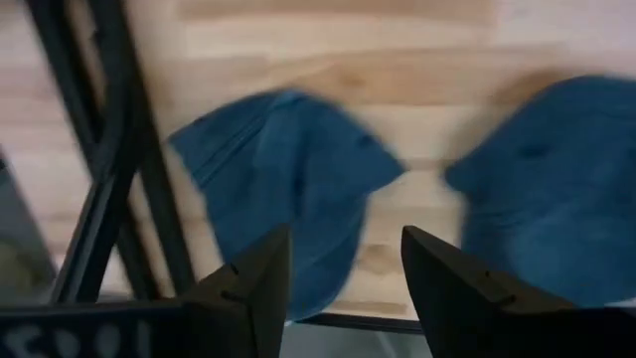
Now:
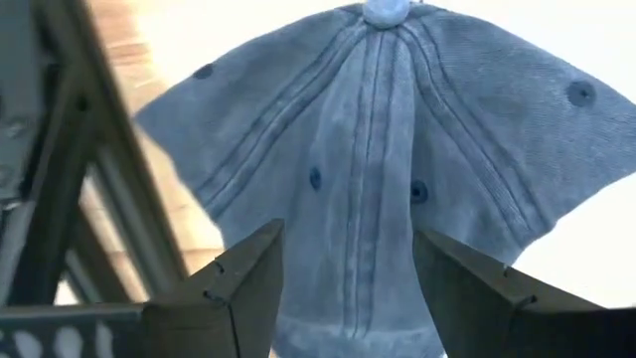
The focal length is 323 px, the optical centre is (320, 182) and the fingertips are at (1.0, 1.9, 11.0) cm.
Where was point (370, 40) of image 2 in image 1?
[277, 111]
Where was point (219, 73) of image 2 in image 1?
[206, 121]
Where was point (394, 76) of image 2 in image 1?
[288, 128]
